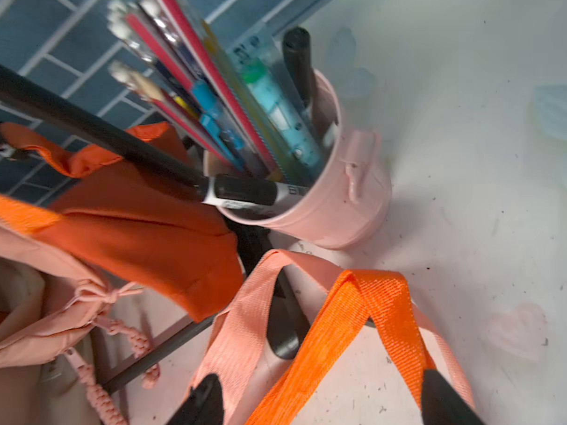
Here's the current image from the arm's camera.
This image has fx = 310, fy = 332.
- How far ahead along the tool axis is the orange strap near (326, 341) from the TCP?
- Approximately 0.078 metres
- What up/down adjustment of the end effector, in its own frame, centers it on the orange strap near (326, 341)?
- 0.071 metres down
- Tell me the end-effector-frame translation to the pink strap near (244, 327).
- 0.052 metres left, 0.090 metres down, 0.107 metres forward
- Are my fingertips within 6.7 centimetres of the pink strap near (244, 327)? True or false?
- False
